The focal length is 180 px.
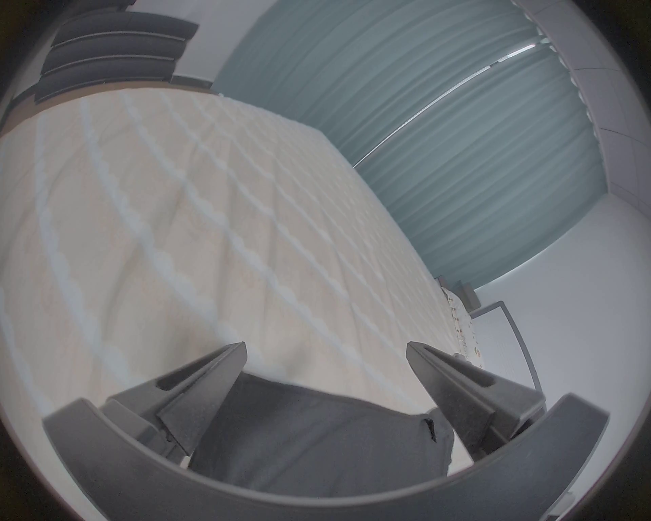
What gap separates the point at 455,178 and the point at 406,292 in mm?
1201

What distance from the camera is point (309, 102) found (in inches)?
43.38

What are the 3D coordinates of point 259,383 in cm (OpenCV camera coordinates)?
(-5.3, 9.8, 11.9)

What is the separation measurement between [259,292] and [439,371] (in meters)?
0.16

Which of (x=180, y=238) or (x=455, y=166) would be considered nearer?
(x=180, y=238)

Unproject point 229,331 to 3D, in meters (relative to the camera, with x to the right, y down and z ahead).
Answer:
(-0.082, 0.060, 0.133)

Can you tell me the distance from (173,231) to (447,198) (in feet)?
5.29

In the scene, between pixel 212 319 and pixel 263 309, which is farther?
pixel 263 309

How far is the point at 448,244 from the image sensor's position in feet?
4.55

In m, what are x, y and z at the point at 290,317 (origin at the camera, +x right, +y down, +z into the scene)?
(-0.038, 0.062, 0.185)

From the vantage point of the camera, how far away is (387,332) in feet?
1.04

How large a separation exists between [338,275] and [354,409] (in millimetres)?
195

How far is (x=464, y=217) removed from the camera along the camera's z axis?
1.21m

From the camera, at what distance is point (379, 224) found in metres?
0.69

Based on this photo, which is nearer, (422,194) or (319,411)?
(319,411)

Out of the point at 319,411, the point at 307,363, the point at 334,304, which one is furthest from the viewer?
the point at 334,304

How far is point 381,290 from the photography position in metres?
0.39

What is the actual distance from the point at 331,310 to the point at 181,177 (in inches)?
10.13

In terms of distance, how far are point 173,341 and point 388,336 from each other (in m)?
0.33

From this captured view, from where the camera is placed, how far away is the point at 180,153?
6.76 inches

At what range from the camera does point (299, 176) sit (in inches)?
14.88

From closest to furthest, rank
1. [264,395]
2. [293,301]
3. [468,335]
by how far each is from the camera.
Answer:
1. [264,395]
2. [293,301]
3. [468,335]

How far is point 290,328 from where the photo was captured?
17.9 cm
